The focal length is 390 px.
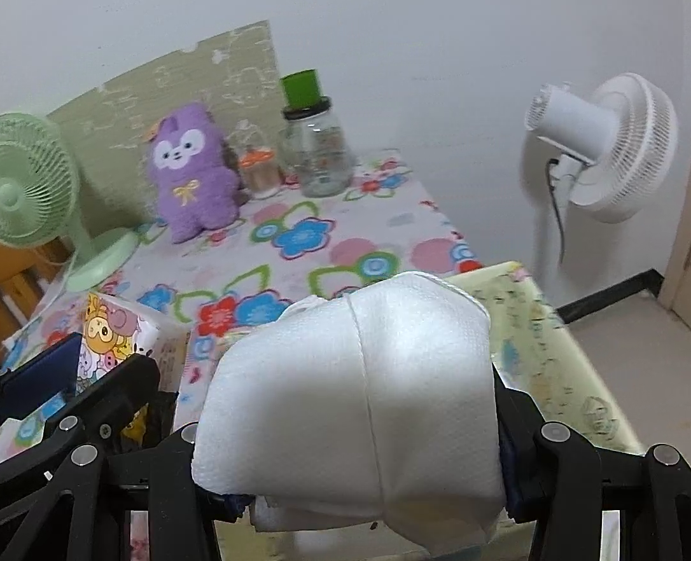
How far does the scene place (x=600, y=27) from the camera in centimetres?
55.9

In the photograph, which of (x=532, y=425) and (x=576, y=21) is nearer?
(x=532, y=425)

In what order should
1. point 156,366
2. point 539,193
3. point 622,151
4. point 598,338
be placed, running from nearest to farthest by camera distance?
point 156,366 → point 622,151 → point 539,193 → point 598,338

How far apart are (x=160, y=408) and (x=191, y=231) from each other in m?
0.479

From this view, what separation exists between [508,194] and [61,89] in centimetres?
93.7

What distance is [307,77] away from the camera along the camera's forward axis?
47.9cm

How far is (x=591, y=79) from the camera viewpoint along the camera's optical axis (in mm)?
635

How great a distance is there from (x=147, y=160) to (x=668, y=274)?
148.7 centimetres

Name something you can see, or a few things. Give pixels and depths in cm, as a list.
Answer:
- white wad (353, 395): 8.2 cm
- yellow bin (544, 363): 19.4 cm

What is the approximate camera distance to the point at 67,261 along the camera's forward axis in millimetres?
665

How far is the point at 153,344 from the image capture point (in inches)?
5.40

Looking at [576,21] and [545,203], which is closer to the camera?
[576,21]

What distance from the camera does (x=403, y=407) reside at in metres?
0.081

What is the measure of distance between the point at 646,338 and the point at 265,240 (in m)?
1.178

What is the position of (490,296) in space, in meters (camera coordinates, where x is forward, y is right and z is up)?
(0.236, 0.091, -0.011)

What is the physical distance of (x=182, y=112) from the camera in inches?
22.63

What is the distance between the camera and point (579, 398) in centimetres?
15.9

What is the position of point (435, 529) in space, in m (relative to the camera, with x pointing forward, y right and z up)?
(0.077, 0.020, -0.059)
